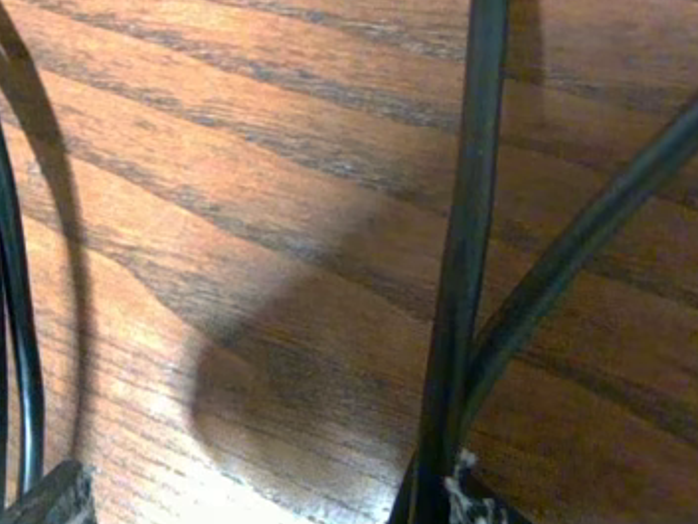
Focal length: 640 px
[request] What's the z-distance of the spot at 297,337 from the camera (cm)? Reply in plain English.
[reply] Looks like 10.3 cm.
[request] I'm wondering how far the spot at 374,519 is from the spot at 352,505. Measure in cm. Reply in plain English.
[reply] approx 0.4 cm
[request] Am I right that the spot at 42,151 is closer to the camera than the spot at 426,256, or not? Return a boolean.
[reply] false
